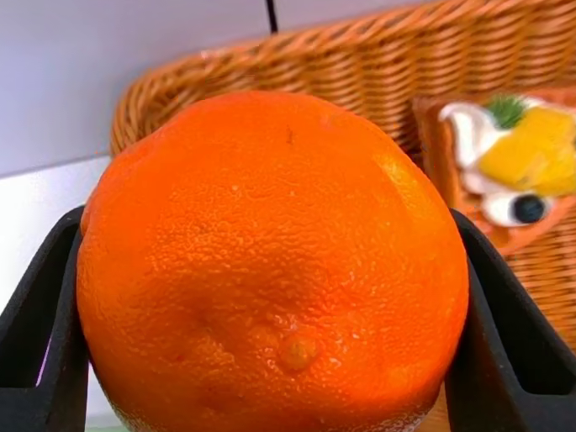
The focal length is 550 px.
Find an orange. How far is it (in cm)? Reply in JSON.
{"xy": [274, 256], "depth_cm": 7.6}
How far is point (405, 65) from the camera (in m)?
0.252
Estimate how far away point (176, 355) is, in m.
0.079
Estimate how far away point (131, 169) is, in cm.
9.0
